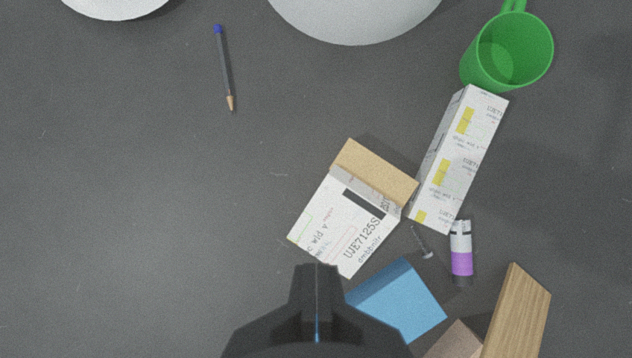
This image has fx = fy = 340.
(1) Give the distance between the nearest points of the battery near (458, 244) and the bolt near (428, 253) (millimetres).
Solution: roughly 19 mm
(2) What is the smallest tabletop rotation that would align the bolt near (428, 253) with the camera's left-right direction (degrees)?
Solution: roughly 61°
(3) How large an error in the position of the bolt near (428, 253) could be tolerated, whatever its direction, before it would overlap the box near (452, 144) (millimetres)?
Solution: roughly 6 mm
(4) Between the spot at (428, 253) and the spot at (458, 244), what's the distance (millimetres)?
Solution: roughly 32 mm
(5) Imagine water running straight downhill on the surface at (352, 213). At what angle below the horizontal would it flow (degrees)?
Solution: roughly 27°
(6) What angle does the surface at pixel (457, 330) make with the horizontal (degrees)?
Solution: roughly 90°
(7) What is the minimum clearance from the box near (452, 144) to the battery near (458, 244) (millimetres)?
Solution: roughly 9 mm
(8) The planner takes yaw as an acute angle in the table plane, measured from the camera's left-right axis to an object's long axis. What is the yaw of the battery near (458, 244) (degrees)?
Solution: roughly 87°
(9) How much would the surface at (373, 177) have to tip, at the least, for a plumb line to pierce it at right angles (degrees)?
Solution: roughly 0°
